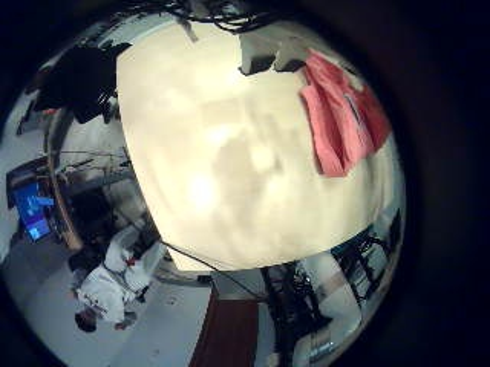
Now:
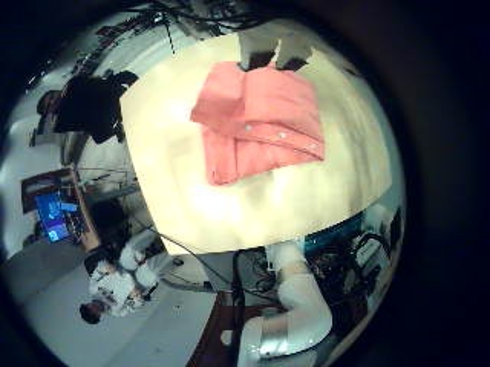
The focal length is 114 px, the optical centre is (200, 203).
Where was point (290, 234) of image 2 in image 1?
[327, 245]
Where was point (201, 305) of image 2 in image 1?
[196, 300]
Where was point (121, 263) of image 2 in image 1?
[108, 264]
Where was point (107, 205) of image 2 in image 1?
[91, 196]
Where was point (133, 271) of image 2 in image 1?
[123, 272]
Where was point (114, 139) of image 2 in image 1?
[99, 119]
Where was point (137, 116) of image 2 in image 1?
[140, 72]
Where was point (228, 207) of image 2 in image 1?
[280, 215]
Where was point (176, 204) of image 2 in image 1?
[199, 205]
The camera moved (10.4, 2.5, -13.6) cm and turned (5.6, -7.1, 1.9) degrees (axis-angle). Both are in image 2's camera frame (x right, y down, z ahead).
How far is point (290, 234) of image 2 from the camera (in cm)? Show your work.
Match in image 1: (327, 245)
Lens distortion: too large to triangulate
Depth ≈ 26.3 cm
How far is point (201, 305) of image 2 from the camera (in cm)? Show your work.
Match in image 1: (196, 300)
Lens distortion: too large to triangulate
Depth ≈ 123.5 cm
